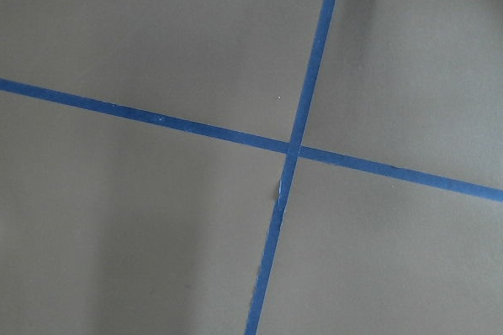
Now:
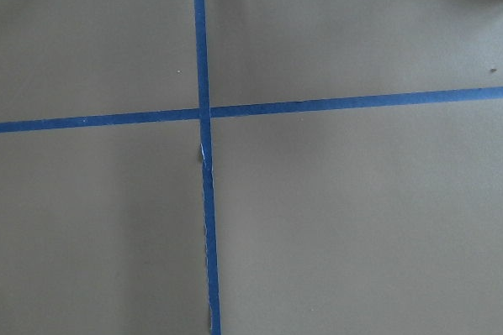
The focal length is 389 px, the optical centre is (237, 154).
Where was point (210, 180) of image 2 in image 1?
[279, 221]
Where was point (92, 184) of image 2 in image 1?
[150, 189]
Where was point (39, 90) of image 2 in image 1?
[118, 70]
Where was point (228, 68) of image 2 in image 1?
[332, 110]
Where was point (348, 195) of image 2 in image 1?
[415, 275]
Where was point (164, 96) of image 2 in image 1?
[255, 118]
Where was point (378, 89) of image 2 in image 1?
[478, 178]
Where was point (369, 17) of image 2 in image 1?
[493, 101]
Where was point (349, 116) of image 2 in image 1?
[441, 197]
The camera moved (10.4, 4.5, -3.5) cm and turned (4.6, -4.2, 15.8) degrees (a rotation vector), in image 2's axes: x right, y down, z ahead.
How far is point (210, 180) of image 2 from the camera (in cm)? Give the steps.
In image 1: (279, 221)
Lens distortion: small
With the camera's turn undone = (279, 221) rotated by (-4.6, 4.2, -15.8) degrees = (330, 236)
Disparity in x = 330 - 210 = 120 px
Pixels from centre = 330 - 237 = 93 px
Depth = (focal length * move right - pixels from centre * move ahead) / disparity = (389 * 10.4 - 93 * (-3.5)) / 120 = (4045.6 - (-325.5)) / 120 = 4371.1 / 120 = 36.4 cm
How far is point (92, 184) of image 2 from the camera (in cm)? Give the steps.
In image 1: (150, 189)
Lens distortion: small
With the camera's turn undone = (150, 189) rotated by (-4.6, 4.2, -15.8) degrees = (195, 238)
Disparity in x = 195 - 92 = 103 px
Pixels from centre = 195 - 237 = -42 px
Depth = (focal length * move right - pixels from centre * move ahead) / disparity = (389 * 10.4 - (-42) * (-3.5)) / 103 = (4045.6 - 147) / 103 = 3898.6 / 103 = 37.9 cm
